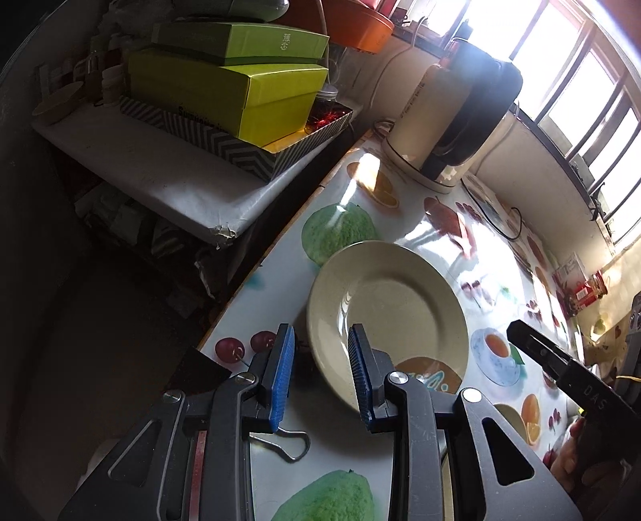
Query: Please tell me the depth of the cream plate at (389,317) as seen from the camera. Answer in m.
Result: 0.183 metres
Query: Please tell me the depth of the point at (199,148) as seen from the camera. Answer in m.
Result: 0.232 metres
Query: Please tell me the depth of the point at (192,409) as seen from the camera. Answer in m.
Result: 0.062 metres
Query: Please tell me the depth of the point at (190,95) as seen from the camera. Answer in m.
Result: 0.189 metres
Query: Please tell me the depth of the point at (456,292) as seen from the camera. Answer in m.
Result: 0.235 metres
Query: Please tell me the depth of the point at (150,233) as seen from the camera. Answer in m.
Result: 0.419 metres
